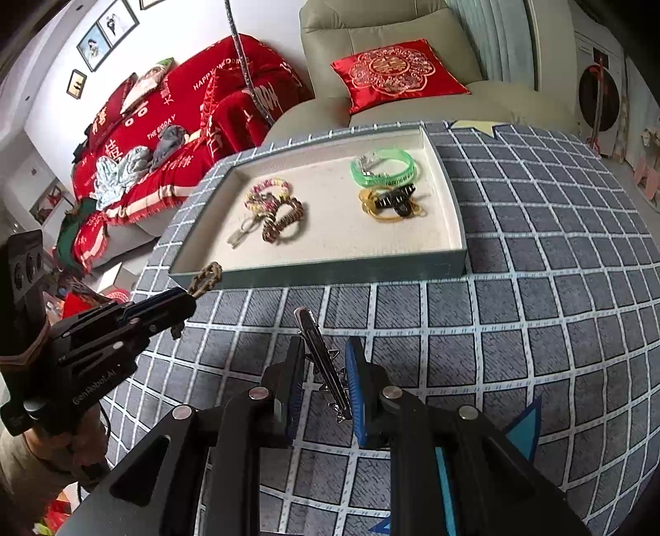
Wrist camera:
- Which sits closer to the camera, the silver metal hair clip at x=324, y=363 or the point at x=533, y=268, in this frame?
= silver metal hair clip at x=324, y=363
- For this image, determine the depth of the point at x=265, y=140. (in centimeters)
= 63.8
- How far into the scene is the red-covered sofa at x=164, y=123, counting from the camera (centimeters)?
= 119.0
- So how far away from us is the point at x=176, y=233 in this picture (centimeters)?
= 35.5
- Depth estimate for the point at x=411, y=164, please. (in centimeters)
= 24.6
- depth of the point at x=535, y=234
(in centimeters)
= 17.0
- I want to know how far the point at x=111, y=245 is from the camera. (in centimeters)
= 132.9
